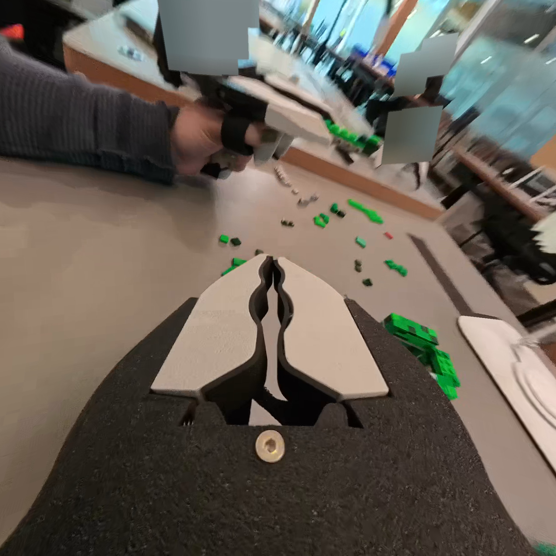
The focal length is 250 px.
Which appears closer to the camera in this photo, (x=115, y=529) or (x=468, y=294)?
(x=115, y=529)

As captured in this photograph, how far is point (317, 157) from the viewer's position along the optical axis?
0.44 m

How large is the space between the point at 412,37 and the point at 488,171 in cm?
510.5

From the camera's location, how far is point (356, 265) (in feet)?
1.05

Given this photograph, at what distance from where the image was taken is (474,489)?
0.158 feet

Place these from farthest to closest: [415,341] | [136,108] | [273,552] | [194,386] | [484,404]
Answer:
[484,404] > [415,341] > [136,108] > [194,386] > [273,552]

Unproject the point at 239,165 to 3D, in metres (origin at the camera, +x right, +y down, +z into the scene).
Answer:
(-0.041, -0.122, 0.263)

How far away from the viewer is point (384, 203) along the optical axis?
0.53m

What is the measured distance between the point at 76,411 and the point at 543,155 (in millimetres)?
2179

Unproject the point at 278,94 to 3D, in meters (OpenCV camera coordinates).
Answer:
(0.000, -0.146, 0.194)

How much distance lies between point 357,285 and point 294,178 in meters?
0.22

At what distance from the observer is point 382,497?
0.143 ft

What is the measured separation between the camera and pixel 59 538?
38 millimetres

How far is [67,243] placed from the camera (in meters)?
0.17

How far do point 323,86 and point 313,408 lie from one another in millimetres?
1274

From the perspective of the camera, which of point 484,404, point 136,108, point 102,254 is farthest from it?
point 484,404

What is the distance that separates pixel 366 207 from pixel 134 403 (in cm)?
48.7

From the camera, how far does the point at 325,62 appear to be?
4.17 metres

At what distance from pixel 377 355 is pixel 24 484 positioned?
6.07 inches

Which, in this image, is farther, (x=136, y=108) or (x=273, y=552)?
(x=136, y=108)

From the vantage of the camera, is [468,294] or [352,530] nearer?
[352,530]

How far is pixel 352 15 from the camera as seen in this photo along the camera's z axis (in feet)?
16.09

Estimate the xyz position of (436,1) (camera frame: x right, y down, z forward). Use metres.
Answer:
(2.982, -5.225, 4.666)
